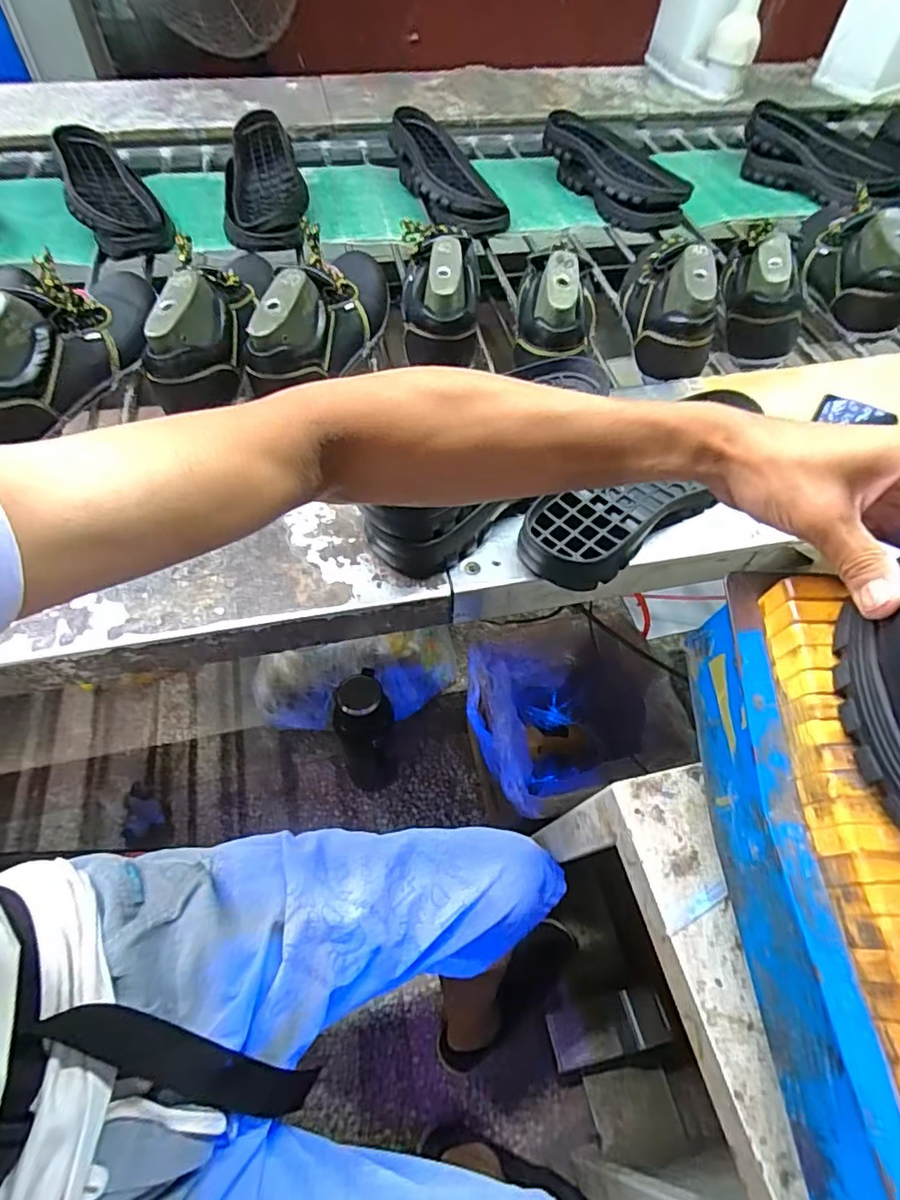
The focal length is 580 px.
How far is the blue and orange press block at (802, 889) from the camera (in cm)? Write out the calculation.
Edges: (747, 576), (897, 1199)
Physical size ≈ 31.7 cm
Size in pixels = √((897 − 747)² + (1199 − 576)²) = 641 px
Depth = focal length × physical size / size in pixels = 580 × 31.7 / 641 = 28.7 cm
